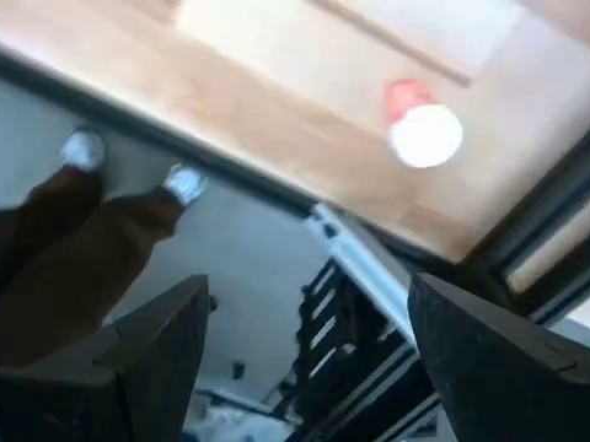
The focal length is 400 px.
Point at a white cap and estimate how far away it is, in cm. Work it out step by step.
Pixel: (425, 134)
Endpoints: (407, 112), (446, 159)
Apparent size = sqrt((446 - 407)^2 + (159 - 112)^2) = 61 px
True size ≈ 2.7 cm
Depth = focal length * true size / apparent size = 400 * 2.7 / 61 = 17.7 cm
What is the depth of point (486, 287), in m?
0.268
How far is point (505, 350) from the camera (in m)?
0.068
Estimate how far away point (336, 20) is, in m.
0.203
